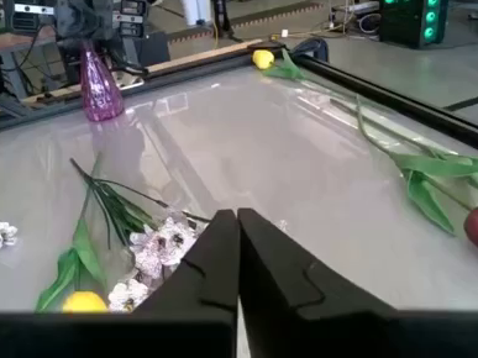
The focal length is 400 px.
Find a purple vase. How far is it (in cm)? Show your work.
Position in the image: (101, 91)
Opposite edges: (80, 84), (112, 77)
Span in pixels = sqrt((112 - 80)**2 + (84 - 77)**2) = 33 px
True span ~ 5.5 cm
Depth = focal length * true span / span in pixels = 400 * 5.5 / 33 = 66.7 cm
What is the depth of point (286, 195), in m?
0.396
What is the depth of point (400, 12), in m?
3.195
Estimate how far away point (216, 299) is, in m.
0.061
